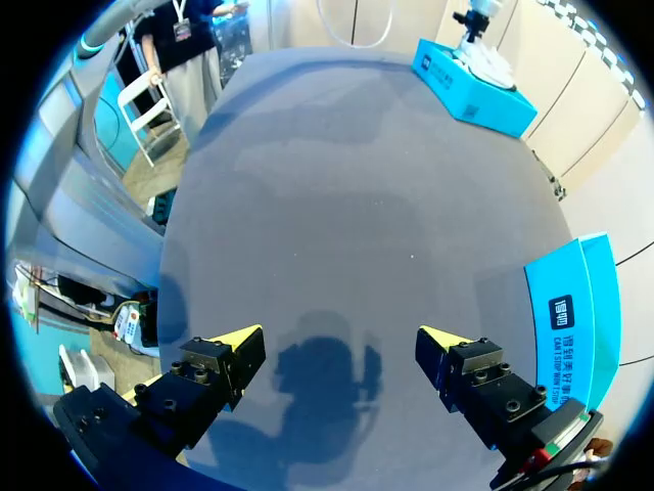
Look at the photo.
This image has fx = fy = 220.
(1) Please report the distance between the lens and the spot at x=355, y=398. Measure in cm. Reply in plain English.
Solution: The spot at x=355, y=398 sits about 22.5 centimetres away.
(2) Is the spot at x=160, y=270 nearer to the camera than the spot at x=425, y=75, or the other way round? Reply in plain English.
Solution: The spot at x=160, y=270 is nearer the lens.
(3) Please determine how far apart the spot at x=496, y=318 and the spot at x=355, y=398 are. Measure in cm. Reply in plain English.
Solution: Roughly 24.6 centimetres.
